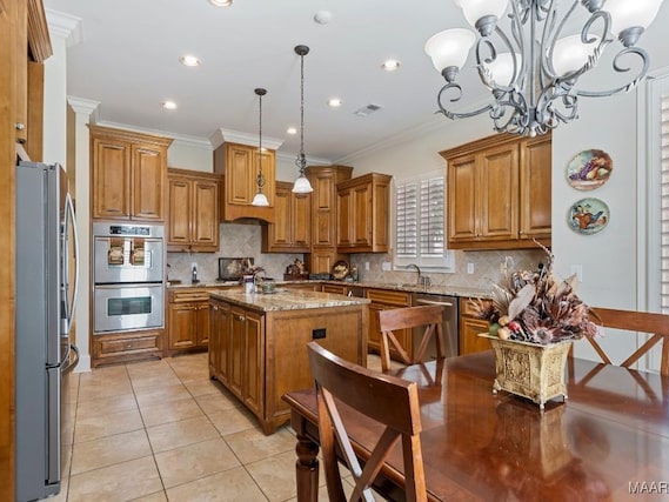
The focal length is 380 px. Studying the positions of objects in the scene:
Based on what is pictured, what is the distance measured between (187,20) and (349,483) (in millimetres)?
3241

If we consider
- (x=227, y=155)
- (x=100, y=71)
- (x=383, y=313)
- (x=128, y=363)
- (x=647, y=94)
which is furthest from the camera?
(x=227, y=155)

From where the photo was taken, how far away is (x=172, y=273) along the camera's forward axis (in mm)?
5286

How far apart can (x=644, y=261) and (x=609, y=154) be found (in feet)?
2.51

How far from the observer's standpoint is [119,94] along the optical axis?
3993mm

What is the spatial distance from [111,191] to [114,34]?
1899 millimetres

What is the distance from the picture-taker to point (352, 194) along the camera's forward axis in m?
5.78

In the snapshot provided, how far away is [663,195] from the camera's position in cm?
243

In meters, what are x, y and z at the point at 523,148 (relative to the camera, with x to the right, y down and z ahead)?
(1.71, -0.92, 3.49)

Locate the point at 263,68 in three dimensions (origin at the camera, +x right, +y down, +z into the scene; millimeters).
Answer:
(-641, -1653, 3462)

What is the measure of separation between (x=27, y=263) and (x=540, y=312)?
2320 mm

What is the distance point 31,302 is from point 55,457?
0.82m

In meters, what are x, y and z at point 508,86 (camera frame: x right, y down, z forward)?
(0.87, -0.82, 1.93)

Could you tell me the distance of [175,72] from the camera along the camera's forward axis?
11.6ft

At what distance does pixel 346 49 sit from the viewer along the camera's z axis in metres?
3.16

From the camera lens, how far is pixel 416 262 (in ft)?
16.7

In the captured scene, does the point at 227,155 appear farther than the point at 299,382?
Yes

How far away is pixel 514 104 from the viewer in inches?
75.7

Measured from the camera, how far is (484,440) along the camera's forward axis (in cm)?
104

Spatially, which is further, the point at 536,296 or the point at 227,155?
the point at 227,155

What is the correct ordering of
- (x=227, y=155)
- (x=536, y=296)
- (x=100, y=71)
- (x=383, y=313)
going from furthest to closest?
(x=227, y=155) → (x=100, y=71) → (x=383, y=313) → (x=536, y=296)

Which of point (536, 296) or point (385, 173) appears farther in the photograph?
point (385, 173)

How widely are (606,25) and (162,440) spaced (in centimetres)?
329
